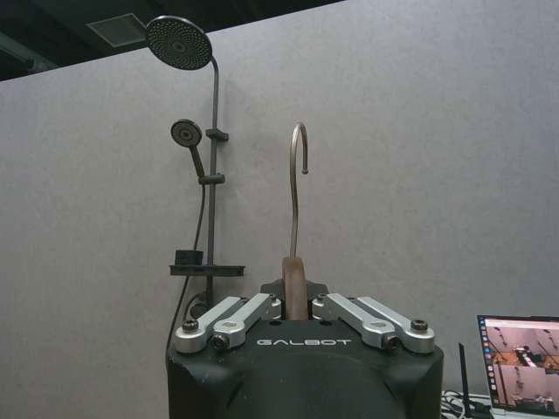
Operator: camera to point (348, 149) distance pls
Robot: Approximately 128.0 cm.
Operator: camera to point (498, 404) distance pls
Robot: Approximately 83.0 cm.
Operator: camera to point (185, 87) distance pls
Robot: Approximately 156.2 cm.
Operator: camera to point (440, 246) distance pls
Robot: Approximately 113.8 cm.
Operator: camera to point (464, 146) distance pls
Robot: Approximately 115.4 cm.
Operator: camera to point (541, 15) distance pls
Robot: Approximately 113.1 cm.
